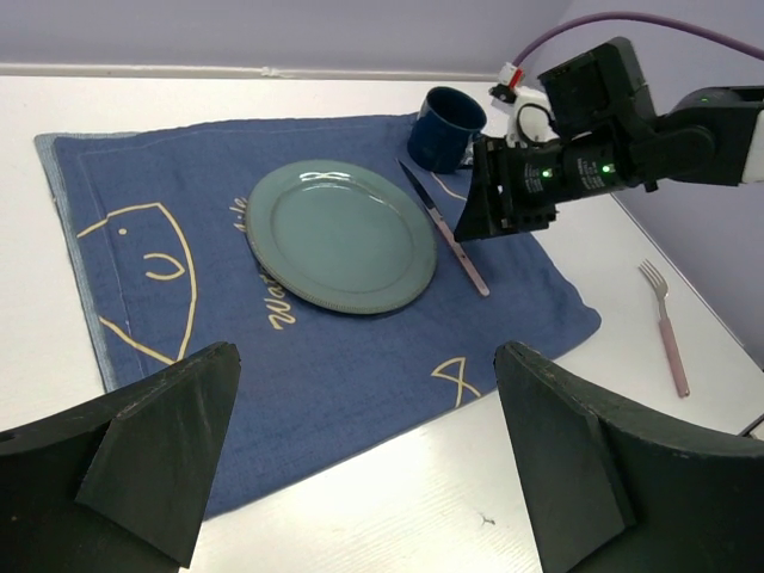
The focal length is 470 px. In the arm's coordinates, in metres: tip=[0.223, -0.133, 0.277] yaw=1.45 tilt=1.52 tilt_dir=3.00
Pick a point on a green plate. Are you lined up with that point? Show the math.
Green plate: pixel (346, 241)
Spot straight below the gripper: (267, 510)
Offset right in the picture ≈ 0.049 m
Offset up in the picture ≈ 0.279 m
Picture right, in the arm's axes = (cos(yaw), sin(yaw)) = (cos(1.45), sin(1.45)) = (0.121, 0.993)
Picture up, in the arm's axes = (-sin(yaw), cos(yaw)) = (-0.993, 0.121)
Move = offset right × picture right + offset up × picture up = 0.049 × (0.121, 0.993) + 0.279 × (-0.993, 0.121) = (-0.271, 0.082) m
New position = tip + move = (0.223, -0.133) + (-0.271, 0.082) = (-0.048, -0.051) m
Distance to move = √((-0.271)² + 0.082²) = 0.283 m
Lined up (within 0.02 m)? 0.283 ≥ 0.02, so no
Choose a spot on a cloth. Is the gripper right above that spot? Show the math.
Cloth: pixel (171, 279)
Spot straight below the gripper: (267, 510)
Offset right in the picture ≈ -0.114 m
Offset up in the picture ≈ 0.187 m
Picture right, in the arm's axes = (cos(yaw), sin(yaw)) = (cos(1.45), sin(1.45)) = (0.121, 0.993)
Picture up, in the arm's axes = (-sin(yaw), cos(yaw)) = (-0.993, 0.121)
Move = offset right × picture right + offset up × picture up = -0.114 × (0.121, 0.993) + 0.187 × (-0.993, 0.121) = (-0.199, -0.091) m
New position = tip + move = (0.223, -0.133) + (-0.199, -0.091) = (0.024, -0.224) m
Distance to move = √((-0.199)² + (-0.091)²) = 0.219 m
Lined up (within 0.02 m)? 0.219 ≥ 0.02, so no
